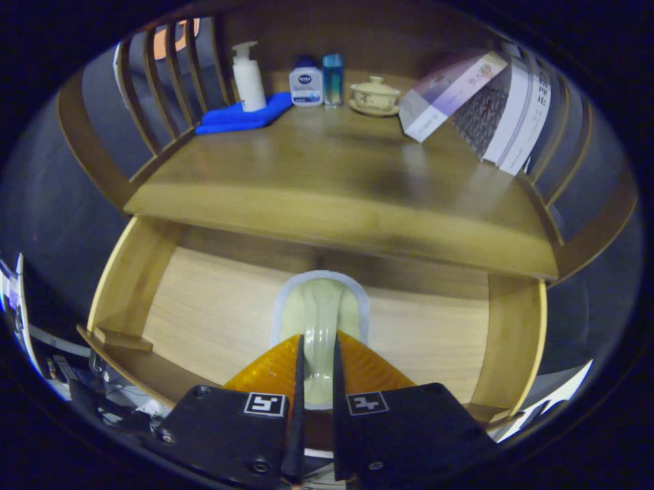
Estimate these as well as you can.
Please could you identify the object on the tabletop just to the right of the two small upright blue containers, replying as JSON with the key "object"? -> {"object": "lidded cup on a saucer"}
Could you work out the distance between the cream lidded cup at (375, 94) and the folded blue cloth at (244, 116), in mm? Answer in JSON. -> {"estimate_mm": 208}
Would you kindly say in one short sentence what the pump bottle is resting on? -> The pump bottle is resting on a folded blue cloth.
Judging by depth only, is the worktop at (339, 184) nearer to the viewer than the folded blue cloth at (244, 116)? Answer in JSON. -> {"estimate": true}
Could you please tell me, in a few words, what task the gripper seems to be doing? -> Handling an item in an open drawer
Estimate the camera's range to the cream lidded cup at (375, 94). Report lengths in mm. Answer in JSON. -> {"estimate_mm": 249}
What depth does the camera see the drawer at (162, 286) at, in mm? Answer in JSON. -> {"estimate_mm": 256}
